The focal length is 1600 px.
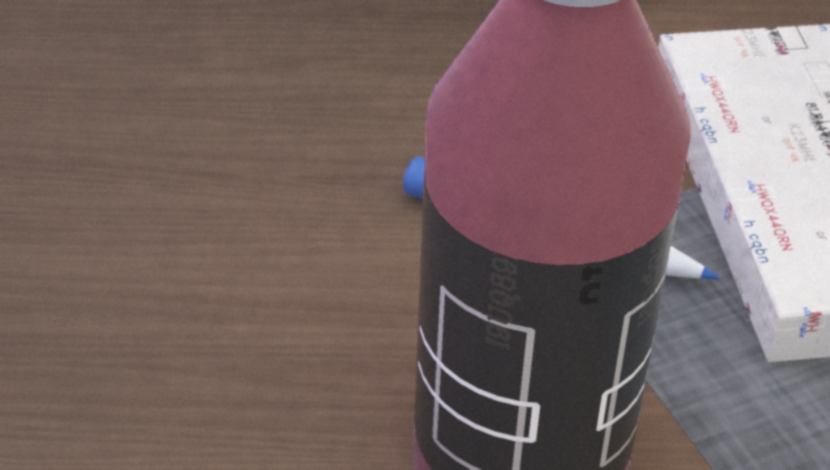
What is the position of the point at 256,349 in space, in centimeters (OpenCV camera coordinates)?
(-4.9, 3.5, 49.4)

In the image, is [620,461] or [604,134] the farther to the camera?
[620,461]

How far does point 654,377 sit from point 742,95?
122 mm

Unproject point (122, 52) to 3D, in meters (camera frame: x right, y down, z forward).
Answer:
(-0.110, -0.069, 0.603)

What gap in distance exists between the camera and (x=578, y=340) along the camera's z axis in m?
0.39

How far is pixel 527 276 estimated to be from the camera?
37.2 centimetres

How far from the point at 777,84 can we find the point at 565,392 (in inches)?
8.21

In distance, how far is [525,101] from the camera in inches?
13.85

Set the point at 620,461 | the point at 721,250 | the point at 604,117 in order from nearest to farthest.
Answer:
the point at 604,117
the point at 620,461
the point at 721,250

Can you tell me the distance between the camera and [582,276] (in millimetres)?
372

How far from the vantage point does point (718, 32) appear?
0.58 metres

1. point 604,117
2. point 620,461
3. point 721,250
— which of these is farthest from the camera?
point 721,250

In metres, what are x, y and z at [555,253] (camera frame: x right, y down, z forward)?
(0.032, 0.004, 0.366)

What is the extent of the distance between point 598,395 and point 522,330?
3.3cm

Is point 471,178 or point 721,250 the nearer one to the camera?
point 471,178

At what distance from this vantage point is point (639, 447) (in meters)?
0.47

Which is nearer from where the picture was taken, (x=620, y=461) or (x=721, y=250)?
(x=620, y=461)

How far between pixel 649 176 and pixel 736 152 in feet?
0.60

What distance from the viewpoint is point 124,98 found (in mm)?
582

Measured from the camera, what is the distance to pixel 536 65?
34.9cm

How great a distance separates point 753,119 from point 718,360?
9.7cm

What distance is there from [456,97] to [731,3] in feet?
0.99

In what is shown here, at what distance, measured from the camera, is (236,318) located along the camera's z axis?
0.50 meters
